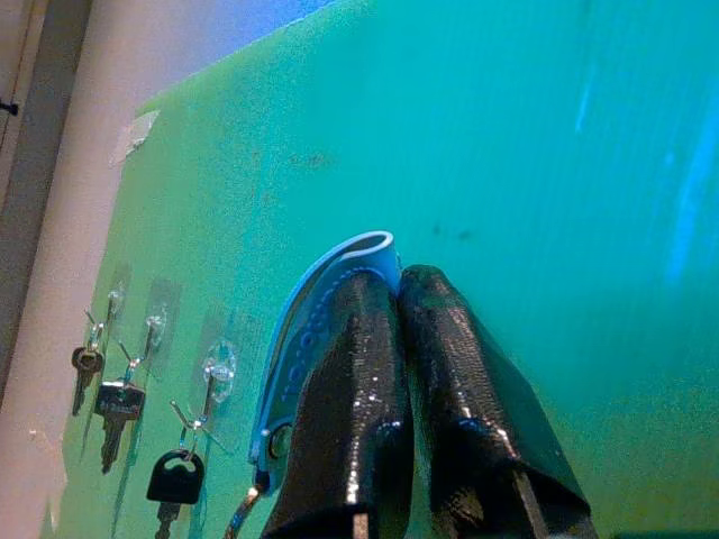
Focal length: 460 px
Operator: Is the distance from the camera to the surface at (569,419) greater than the distance to the surface at (451,248)?
Robot: No.
Operator: Tell me how far into the scene the surface at (287,320) sits, measured from the camera.
Robot: ~10.6 cm.
Operator: What is the depth value of the surface at (512,256)?
Robot: ~9.7 cm.
Operator: what is distance of the surface at (651,338) to the camera
Robot: ~7.6 cm.
Operator: Camera-wise, the surface at (610,338) or the surface at (135,398), which is closer?
Robot: The surface at (610,338).
